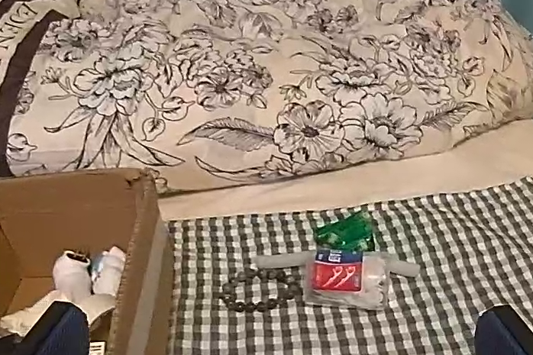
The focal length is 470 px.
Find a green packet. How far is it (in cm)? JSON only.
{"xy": [356, 230], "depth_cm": 55.4}
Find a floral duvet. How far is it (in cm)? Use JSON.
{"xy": [224, 72], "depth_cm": 68.2}
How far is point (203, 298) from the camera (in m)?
0.517
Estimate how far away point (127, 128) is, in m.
0.638
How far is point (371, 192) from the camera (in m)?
0.662
